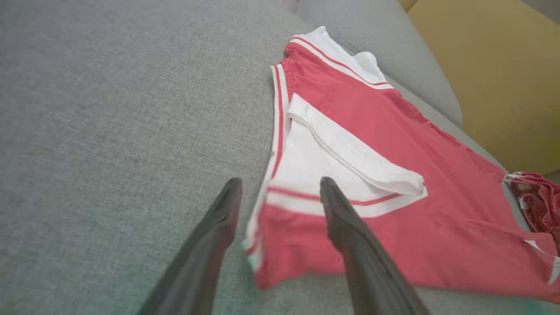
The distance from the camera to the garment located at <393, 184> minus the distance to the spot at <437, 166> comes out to -3 in.
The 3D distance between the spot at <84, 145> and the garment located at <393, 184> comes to 9 in.
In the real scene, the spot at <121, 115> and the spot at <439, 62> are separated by 46 in, point to point.
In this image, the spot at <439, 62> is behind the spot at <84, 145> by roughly 31 in.
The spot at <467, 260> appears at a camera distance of 8 in.
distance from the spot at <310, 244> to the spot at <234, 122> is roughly 4 in
